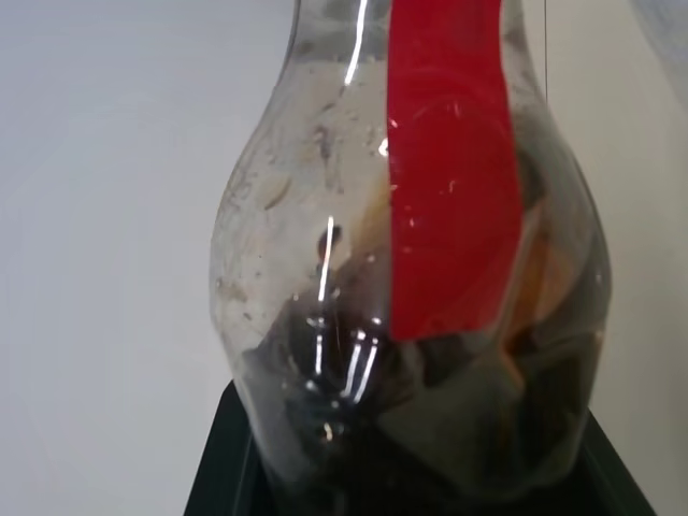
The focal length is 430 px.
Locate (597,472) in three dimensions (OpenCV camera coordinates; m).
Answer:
(0.037, 0.032, 0.062)

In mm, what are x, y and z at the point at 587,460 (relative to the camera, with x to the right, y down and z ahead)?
(36, 31, 64)

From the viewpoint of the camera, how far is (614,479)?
0.062 m

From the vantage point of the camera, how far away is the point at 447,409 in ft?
0.231

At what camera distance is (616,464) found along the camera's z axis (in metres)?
0.064

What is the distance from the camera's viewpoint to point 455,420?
6.9 centimetres

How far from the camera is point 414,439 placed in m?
0.067

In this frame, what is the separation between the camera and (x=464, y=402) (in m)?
0.071

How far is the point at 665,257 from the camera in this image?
0.227 m

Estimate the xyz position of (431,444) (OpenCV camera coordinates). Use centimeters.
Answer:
(1.3, 2.9, 6.7)

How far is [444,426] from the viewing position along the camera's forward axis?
2.70 inches

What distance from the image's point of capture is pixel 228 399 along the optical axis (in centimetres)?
6.9
